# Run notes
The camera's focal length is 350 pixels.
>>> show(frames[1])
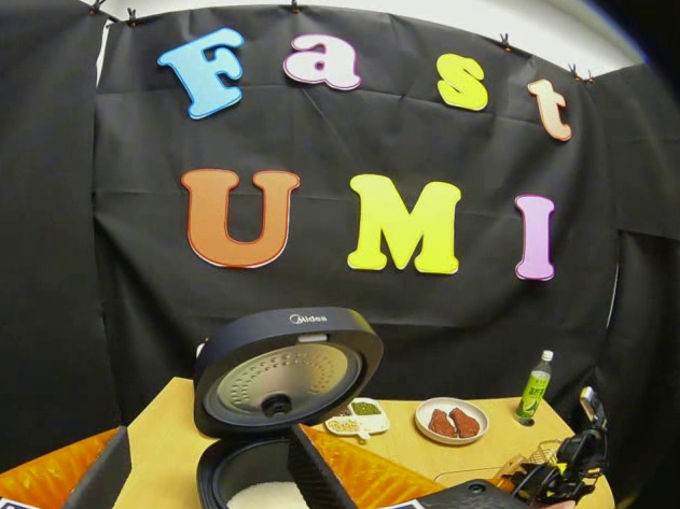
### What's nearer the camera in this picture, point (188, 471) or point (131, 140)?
point (188, 471)

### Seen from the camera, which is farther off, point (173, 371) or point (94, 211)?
point (173, 371)

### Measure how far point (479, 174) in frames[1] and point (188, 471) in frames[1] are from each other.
about 1071 mm

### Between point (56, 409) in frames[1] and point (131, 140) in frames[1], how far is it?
about 880 mm

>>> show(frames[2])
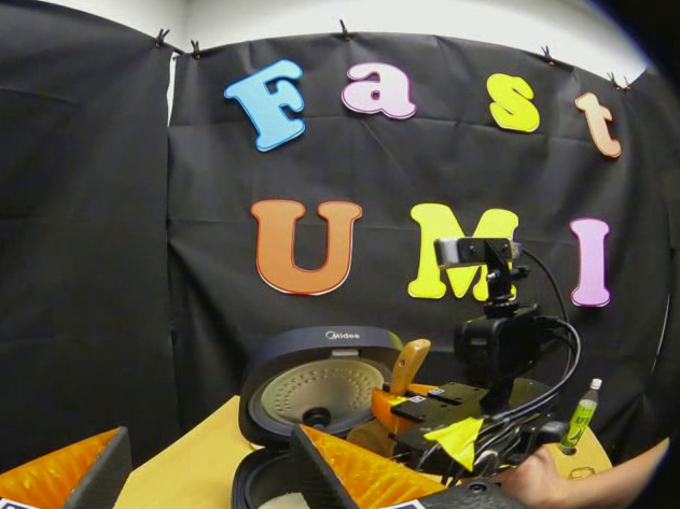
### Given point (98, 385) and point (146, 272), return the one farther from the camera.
point (146, 272)

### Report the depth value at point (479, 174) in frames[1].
about 947 mm

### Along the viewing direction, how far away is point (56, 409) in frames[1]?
about 575 mm

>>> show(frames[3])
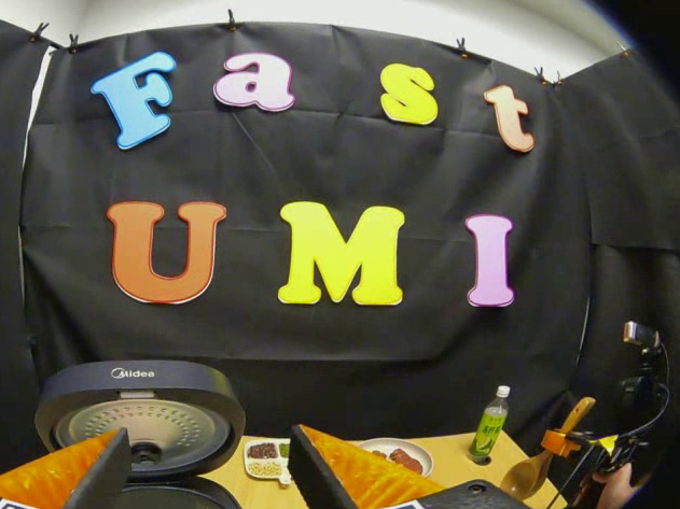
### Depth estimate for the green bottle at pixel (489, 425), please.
about 621 mm

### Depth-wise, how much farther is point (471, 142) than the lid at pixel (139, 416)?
about 649 mm

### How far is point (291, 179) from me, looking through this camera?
about 861 mm

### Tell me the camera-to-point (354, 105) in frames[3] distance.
about 884 mm

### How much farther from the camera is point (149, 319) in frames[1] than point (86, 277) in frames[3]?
130 mm

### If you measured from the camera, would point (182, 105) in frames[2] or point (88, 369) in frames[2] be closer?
point (88, 369) in frames[2]

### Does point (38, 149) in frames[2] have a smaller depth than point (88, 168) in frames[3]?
yes

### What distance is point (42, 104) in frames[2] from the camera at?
about 507 mm

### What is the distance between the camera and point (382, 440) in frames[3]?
about 678 mm

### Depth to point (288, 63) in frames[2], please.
about 952 mm

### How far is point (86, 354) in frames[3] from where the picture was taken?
about 705 mm

